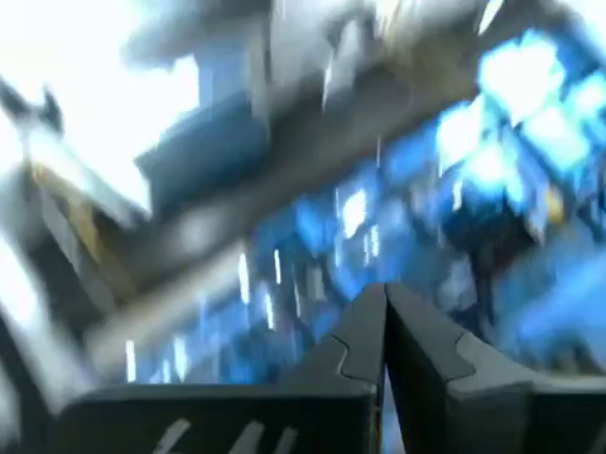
In this image, which is closer: the surface at <490, 38> or the surface at <201, 130>? -> It looks like the surface at <201, 130> is nearer.
So how far is the surface at <201, 130> from the surface at <490, 38>? -> I get 106.4 centimeters.
I'm trying to figure out if the surface at <201, 158> or the surface at <347, 92> is closer to the camera. Which? -> The surface at <201, 158>, I think.
Work out how far the surface at <304, 121> is from the camera's viewpoint. -> I'd say 118.7 centimeters.
What's the distance from my viewpoint to the surface at <379, 136>? -> It's 122.4 centimeters away.
